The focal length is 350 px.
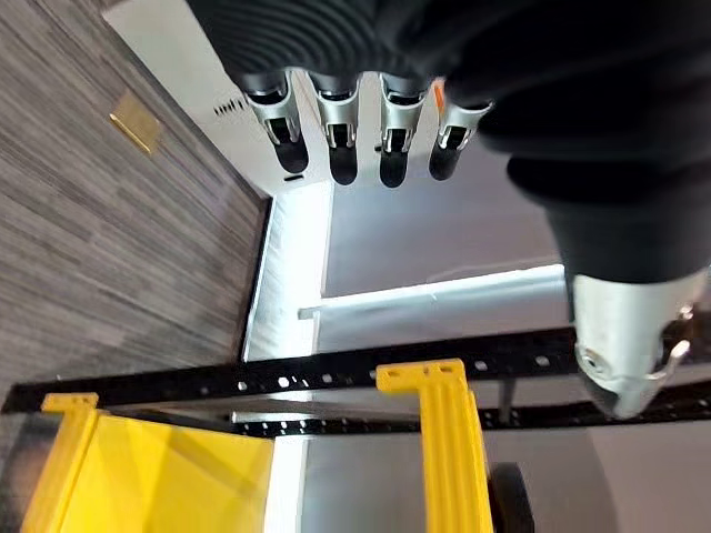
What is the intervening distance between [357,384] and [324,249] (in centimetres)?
107.4

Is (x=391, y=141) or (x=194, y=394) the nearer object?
(x=391, y=141)

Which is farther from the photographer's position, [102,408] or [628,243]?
[102,408]

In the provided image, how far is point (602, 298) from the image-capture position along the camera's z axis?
0.093 m

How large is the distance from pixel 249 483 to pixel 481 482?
59.2 centimetres

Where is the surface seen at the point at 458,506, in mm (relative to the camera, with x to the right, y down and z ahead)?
(84, 194, 307)

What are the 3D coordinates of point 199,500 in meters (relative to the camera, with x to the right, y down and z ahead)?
(-0.282, 0.369, 0.603)

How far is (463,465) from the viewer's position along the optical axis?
1.060 feet

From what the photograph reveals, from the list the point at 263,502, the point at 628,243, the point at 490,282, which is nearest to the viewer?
the point at 628,243

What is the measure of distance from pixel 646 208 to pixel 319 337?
1.237m

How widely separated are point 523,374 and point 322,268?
42.60 inches

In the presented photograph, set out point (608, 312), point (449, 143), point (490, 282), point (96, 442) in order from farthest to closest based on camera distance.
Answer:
point (490, 282), point (96, 442), point (449, 143), point (608, 312)

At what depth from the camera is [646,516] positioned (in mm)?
775

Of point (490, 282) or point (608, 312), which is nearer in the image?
point (608, 312)

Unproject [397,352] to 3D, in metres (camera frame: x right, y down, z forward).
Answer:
(0.041, 0.080, 0.421)

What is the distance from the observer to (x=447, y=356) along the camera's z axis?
1.320ft

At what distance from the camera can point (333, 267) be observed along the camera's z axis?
1.387 metres

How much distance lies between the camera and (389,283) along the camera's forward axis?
1285 millimetres

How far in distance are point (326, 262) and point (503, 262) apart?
66.8 centimetres

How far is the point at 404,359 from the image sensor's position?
411 mm

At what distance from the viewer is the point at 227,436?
702 millimetres

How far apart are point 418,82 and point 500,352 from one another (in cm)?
33.6

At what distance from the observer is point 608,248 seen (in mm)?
76
